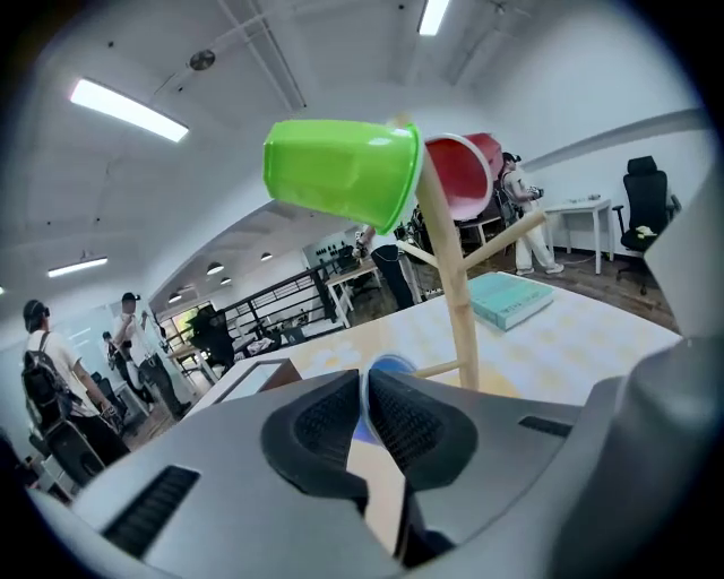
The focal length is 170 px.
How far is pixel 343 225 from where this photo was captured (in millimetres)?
4797

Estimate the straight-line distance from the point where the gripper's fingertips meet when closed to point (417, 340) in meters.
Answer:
0.33

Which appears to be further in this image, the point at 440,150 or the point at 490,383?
the point at 490,383

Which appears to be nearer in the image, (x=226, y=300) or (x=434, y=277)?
(x=434, y=277)

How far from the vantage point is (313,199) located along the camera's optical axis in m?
0.09

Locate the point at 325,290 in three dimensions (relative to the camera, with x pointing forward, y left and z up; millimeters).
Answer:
(2659, 558, -44)

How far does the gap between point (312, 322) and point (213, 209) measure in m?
2.78

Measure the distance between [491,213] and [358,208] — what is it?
4290 millimetres

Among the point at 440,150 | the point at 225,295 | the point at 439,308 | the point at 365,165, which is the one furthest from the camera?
the point at 225,295

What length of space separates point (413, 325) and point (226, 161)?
148.52 inches

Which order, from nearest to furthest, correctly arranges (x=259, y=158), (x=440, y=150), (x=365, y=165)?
(x=365, y=165), (x=440, y=150), (x=259, y=158)

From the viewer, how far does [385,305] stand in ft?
9.36

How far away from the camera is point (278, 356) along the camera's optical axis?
23.86 inches

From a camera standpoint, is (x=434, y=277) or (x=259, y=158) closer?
(x=259, y=158)

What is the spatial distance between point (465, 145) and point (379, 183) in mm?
76

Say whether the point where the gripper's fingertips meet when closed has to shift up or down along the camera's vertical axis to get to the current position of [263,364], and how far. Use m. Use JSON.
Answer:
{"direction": "down", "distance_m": 0.147}

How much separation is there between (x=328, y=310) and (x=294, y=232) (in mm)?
3039

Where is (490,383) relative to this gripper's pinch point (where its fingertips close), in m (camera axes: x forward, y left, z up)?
(0.092, -0.187, -0.092)

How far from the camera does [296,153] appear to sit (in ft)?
0.22

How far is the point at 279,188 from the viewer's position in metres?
0.08

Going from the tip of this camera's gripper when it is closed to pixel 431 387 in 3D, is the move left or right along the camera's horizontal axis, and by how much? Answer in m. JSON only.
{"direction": "right", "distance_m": 0.027}

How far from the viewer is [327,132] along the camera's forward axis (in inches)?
2.59

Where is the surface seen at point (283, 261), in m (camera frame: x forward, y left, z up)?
(4.747, 2.261, 0.746)

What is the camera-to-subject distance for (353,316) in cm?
294.9

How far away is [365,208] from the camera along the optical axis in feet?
0.28

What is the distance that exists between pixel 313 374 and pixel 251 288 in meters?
5.26

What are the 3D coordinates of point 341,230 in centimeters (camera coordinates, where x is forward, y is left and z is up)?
(481.9, 57.1, 166.0)
